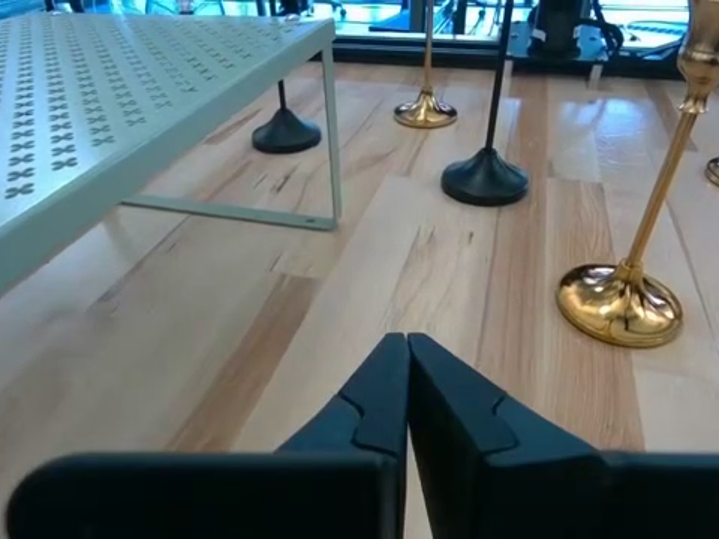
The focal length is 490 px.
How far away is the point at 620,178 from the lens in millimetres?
413

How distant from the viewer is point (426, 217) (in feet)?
1.239

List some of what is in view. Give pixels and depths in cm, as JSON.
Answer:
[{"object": "gold holder", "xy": [617, 304], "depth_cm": 27.0}]

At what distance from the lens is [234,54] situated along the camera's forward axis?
0.231 m

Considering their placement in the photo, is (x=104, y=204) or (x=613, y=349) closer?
(x=104, y=204)

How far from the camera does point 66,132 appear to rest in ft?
0.537

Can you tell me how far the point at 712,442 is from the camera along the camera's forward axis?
21.8 centimetres

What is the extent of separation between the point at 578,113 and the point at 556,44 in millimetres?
156

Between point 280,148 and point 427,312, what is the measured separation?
26.0 cm

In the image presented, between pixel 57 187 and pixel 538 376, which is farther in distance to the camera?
pixel 538 376

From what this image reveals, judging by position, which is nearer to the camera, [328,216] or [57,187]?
[57,187]

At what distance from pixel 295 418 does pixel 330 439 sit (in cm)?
18.6

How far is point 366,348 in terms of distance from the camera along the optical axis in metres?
0.273

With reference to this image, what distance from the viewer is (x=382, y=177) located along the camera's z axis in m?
0.433

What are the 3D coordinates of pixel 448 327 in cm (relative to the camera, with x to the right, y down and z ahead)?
(5.2, 3.4, 28.3)

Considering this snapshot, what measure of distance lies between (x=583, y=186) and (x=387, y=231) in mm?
178

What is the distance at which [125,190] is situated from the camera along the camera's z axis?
147mm

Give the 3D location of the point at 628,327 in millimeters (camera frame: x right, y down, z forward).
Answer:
(148, 32, 264)
